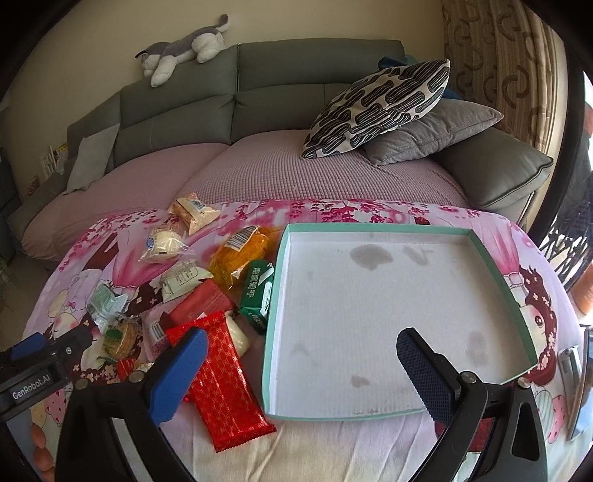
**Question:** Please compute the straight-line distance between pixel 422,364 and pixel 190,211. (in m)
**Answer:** Roughly 0.377 m.

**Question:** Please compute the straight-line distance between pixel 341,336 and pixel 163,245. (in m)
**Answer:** Roughly 0.258 m.

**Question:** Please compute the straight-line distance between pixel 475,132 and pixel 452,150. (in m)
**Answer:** Roughly 0.089 m.

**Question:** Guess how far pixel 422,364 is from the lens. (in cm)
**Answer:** I'd estimate 7.6 cm.

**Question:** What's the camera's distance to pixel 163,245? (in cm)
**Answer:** Roughly 27.5 cm from the viewpoint.

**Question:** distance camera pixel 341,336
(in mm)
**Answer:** Around 214 mm.

